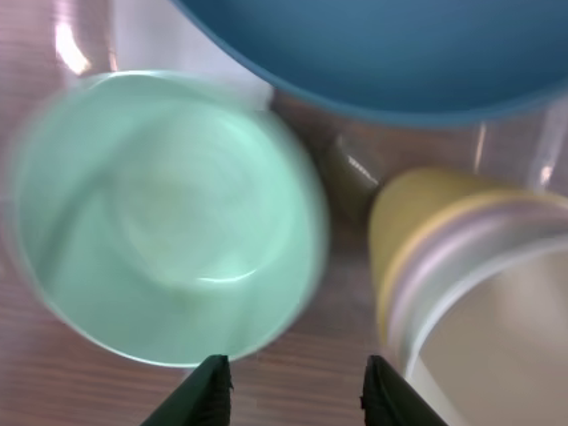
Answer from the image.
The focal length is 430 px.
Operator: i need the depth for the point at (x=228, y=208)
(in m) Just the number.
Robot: 0.220
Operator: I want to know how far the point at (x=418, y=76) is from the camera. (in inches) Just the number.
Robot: 6.2
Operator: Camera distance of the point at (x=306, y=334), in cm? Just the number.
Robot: 24.3
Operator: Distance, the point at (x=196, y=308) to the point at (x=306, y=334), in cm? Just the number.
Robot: 6.7
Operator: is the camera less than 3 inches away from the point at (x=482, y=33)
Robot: no
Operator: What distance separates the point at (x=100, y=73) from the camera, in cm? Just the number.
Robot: 20.0
